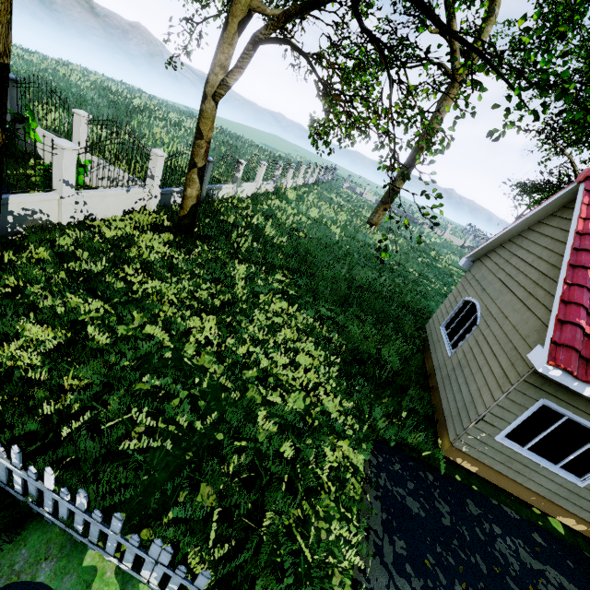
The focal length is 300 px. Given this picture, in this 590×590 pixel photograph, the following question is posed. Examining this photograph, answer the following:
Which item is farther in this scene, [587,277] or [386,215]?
[386,215]

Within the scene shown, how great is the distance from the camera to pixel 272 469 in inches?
195

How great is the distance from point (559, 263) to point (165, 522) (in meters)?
8.88

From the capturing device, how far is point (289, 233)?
50.7ft

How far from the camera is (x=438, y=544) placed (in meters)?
5.14

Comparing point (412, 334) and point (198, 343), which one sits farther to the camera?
point (412, 334)

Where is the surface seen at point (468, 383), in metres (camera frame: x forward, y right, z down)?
(7.38, 4.35, 2.20)

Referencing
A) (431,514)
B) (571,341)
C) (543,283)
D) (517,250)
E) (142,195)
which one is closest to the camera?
(571,341)

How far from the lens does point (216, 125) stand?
4291 cm

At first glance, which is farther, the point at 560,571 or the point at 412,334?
the point at 412,334

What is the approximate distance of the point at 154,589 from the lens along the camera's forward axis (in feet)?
11.2

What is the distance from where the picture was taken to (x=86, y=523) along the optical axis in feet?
11.6

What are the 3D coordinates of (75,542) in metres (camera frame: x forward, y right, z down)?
(3.57, -2.66, 3.00)

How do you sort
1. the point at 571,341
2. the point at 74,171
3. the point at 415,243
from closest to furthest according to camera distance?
the point at 571,341
the point at 74,171
the point at 415,243

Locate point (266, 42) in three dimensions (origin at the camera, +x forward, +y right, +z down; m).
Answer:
(7.47, -0.71, -6.38)

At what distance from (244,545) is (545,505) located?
23.3ft

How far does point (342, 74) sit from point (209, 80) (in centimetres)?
410

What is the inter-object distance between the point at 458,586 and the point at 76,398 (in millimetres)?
6716

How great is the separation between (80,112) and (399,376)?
14.1 m

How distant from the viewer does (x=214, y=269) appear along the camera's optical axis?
9422mm

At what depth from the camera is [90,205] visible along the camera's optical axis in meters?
8.95

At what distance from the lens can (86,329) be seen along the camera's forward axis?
20.2ft

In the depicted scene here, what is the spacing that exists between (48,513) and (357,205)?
1352 inches
